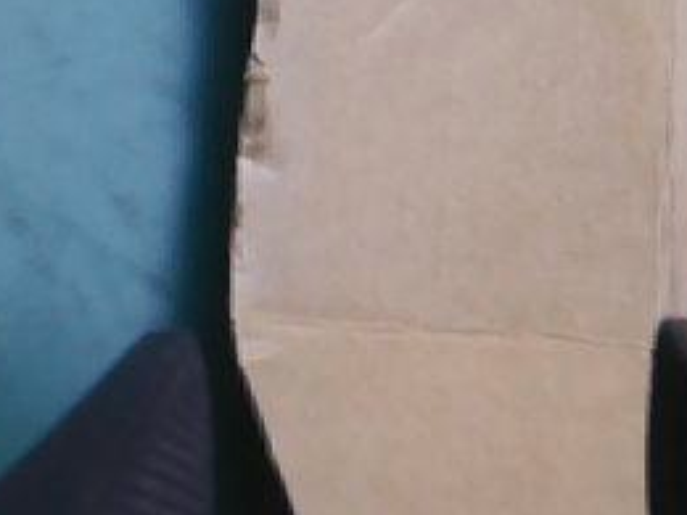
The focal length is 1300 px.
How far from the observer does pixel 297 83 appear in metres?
0.231

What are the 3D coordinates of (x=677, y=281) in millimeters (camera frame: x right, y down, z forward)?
(69, 5, 268)

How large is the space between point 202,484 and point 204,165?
0.387ft

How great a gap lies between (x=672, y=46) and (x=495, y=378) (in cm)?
8.1

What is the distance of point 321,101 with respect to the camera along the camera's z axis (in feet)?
0.764

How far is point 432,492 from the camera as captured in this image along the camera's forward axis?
0.240m

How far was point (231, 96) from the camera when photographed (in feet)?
0.760

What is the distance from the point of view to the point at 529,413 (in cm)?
25.0

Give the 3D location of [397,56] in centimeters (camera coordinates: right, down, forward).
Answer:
(1.0, -3.7, 24.0)

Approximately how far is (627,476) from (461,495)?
0.038 metres

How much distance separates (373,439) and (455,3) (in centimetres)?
8.2

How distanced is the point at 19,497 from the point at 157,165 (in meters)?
0.138

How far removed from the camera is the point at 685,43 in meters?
0.271

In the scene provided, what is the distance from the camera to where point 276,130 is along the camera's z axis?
22.9 centimetres

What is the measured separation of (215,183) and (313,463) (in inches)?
1.99

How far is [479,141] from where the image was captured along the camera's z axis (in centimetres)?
24.7

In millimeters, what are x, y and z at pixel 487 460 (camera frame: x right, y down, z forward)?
(26, 37, 245)

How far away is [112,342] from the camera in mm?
222
